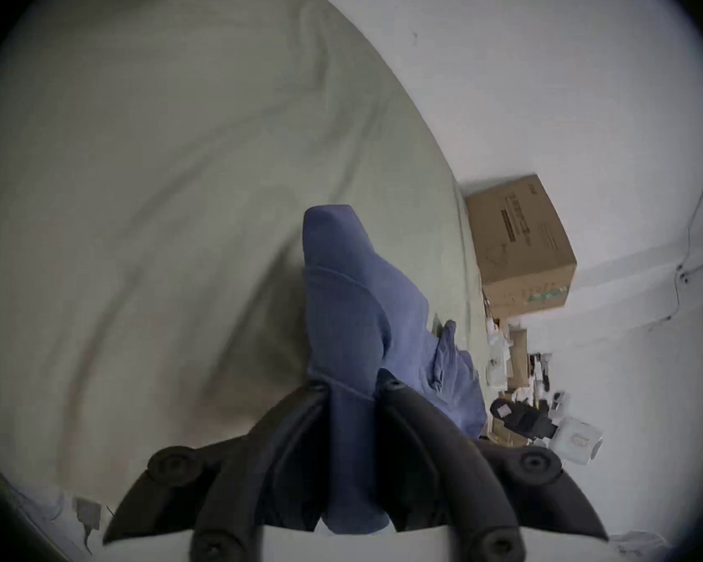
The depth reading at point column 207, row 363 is 0.100 metres.
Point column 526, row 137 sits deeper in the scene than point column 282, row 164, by 0.646 metres.
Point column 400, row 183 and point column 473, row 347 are 0.480 metres apart.
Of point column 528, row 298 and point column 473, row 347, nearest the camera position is point column 473, row 347.
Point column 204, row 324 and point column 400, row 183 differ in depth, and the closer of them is point column 204, row 324.
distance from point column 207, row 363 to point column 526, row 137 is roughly 1.405 metres
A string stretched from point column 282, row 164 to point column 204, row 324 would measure 0.134 metres.
